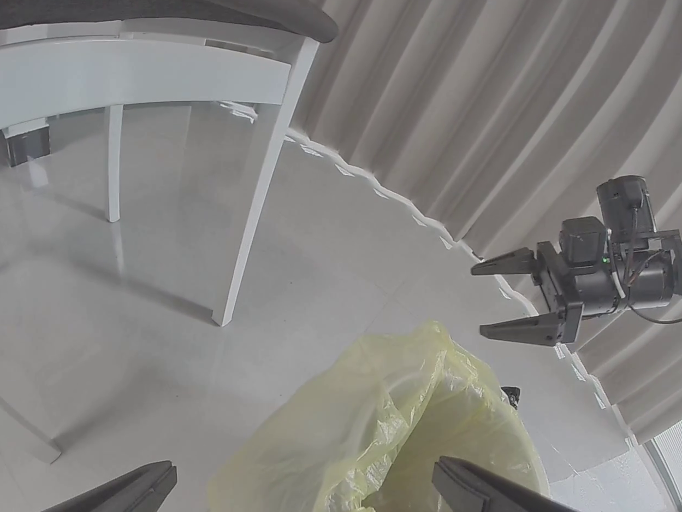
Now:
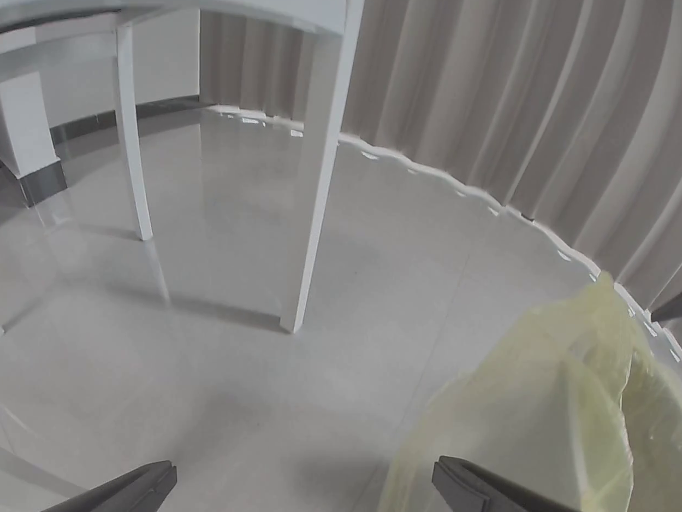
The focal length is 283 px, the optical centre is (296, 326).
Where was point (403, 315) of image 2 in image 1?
[323, 326]
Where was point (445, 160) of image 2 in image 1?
[411, 190]
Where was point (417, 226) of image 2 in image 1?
[363, 248]
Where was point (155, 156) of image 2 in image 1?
[139, 136]
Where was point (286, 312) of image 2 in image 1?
[218, 307]
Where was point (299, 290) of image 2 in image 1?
[228, 293]
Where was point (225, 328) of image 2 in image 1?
[165, 313]
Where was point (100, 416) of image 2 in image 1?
[49, 371]
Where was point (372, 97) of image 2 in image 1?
[357, 117]
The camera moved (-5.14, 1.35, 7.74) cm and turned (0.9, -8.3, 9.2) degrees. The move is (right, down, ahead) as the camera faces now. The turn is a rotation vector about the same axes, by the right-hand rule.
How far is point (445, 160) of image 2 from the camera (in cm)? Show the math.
Match in image 1: (411, 190)
Lens distortion: too large to triangulate
Depth ≈ 105.6 cm
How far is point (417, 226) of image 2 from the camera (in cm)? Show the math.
Match in image 1: (363, 248)
Lens distortion: too large to triangulate
Depth ≈ 72.2 cm
